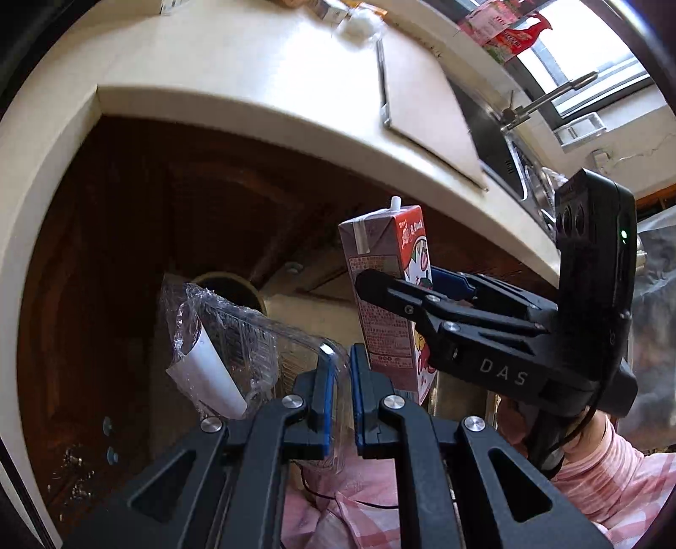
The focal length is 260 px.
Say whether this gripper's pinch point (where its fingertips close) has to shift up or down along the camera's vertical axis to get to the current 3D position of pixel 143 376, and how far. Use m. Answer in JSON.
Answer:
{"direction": "down", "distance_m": 0.218}

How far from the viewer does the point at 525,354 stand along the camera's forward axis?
0.082m

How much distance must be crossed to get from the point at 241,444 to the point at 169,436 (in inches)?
33.35

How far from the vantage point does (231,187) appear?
0.293m

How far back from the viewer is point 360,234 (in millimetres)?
144

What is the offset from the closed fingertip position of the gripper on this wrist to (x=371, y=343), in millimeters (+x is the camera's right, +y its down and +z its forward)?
(23, 3, 39)

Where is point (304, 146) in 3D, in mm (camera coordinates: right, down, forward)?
(-30, -127, 213)

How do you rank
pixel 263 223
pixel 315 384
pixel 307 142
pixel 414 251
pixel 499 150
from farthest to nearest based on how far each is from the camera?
pixel 499 150
pixel 263 223
pixel 307 142
pixel 414 251
pixel 315 384

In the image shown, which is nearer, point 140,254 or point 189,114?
point 189,114

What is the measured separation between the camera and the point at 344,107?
0.189 metres

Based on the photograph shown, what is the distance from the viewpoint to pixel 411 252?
144 millimetres

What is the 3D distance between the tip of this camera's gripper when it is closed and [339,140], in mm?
178

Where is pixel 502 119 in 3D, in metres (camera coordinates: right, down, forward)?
(0.464, -0.468, 0.509)

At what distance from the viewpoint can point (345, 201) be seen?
1.007 ft

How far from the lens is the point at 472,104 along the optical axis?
50.7 centimetres

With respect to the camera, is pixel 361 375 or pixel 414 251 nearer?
pixel 361 375

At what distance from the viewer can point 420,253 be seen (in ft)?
0.497

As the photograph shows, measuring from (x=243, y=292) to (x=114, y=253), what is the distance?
0.414m

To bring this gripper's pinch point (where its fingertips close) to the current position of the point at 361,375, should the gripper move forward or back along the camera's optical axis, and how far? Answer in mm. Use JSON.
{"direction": "back", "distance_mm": 38}

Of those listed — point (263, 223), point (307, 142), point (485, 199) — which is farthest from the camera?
point (263, 223)

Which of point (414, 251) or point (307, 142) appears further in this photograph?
point (307, 142)

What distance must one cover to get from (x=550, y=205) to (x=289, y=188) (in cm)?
84.6

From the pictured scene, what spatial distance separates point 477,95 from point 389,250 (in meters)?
0.708

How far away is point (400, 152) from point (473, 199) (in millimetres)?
115

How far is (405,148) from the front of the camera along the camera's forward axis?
216 mm

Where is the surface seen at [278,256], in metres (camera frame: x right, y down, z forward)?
(-0.116, -0.058, 0.511)

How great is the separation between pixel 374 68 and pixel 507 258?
400 millimetres
